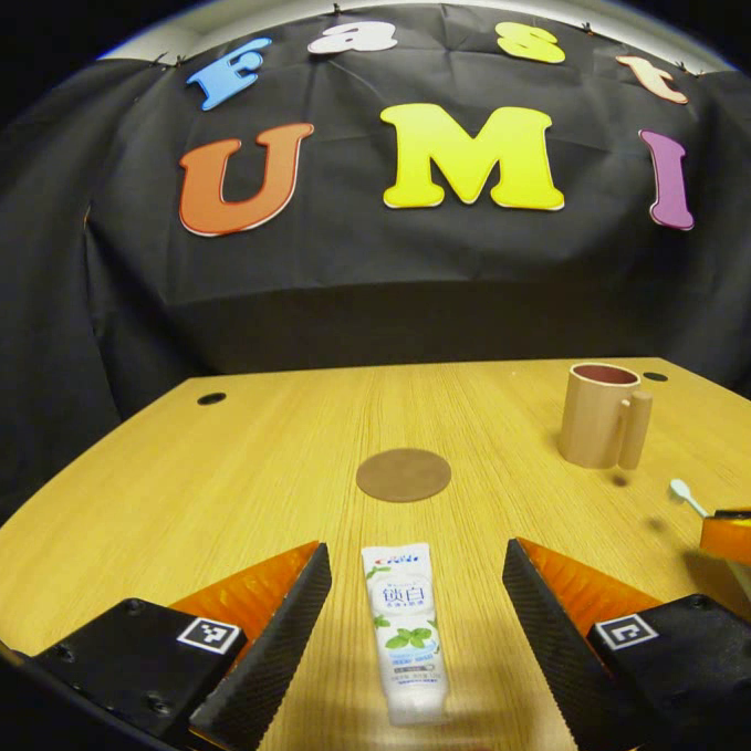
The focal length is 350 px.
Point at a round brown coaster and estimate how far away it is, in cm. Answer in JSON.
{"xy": [406, 473], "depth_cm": 33.2}
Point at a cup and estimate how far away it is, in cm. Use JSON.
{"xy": [607, 407], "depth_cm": 28.5}
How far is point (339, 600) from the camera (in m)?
0.189
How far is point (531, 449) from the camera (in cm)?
36.3
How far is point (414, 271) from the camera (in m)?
0.591
